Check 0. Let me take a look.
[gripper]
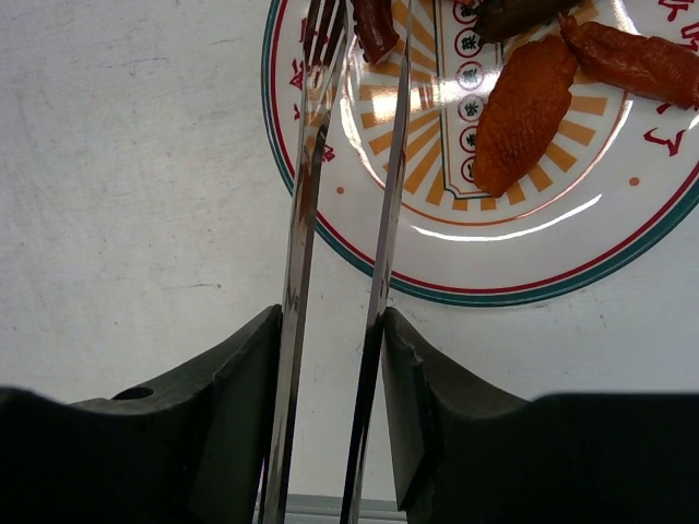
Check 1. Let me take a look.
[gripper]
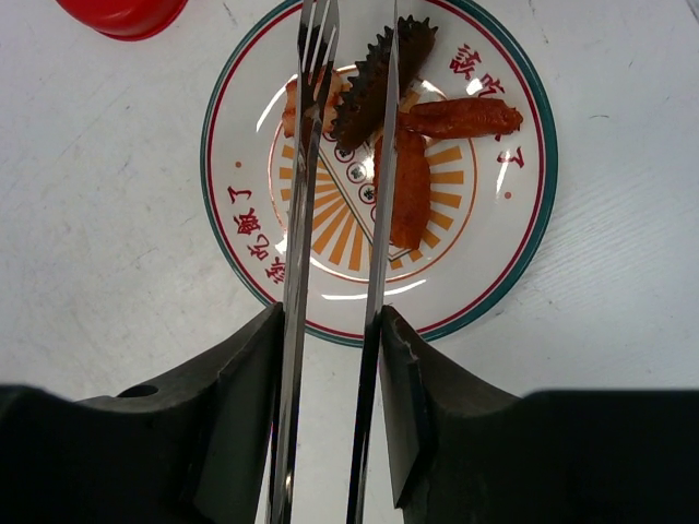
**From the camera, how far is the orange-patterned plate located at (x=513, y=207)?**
22.5 cm

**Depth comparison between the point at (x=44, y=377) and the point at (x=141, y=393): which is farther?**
the point at (x=44, y=377)

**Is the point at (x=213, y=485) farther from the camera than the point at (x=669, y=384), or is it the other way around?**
the point at (x=669, y=384)

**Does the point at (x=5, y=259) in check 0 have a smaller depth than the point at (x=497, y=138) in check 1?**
no

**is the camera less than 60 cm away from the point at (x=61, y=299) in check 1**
yes

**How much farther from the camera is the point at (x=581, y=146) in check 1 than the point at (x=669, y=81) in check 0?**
6.1 cm

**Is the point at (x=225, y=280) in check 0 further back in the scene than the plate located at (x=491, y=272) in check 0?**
yes

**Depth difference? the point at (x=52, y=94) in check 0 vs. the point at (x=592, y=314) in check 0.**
4.3 cm

